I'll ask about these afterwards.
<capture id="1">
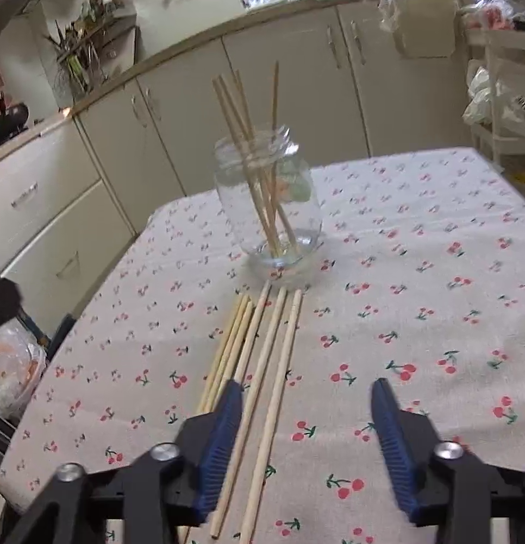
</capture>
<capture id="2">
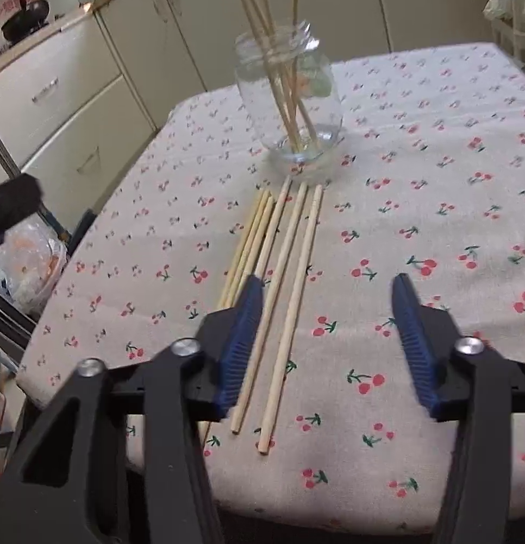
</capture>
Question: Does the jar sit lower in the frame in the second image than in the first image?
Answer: No.

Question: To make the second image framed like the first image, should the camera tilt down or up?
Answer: Up.

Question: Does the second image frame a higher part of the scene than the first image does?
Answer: No.

